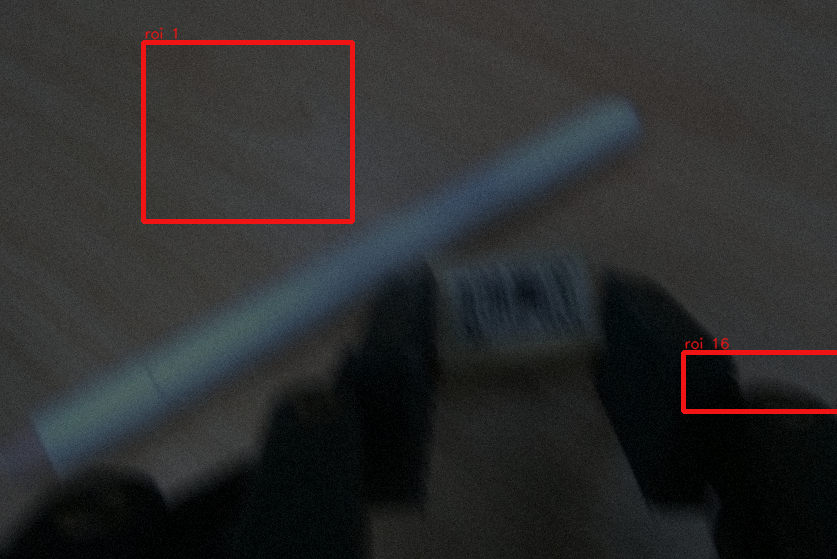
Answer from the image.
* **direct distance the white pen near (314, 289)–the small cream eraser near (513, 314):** 4.0 centimeters.
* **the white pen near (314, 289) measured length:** 14.5 centimeters.
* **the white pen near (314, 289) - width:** 1.2 centimeters.
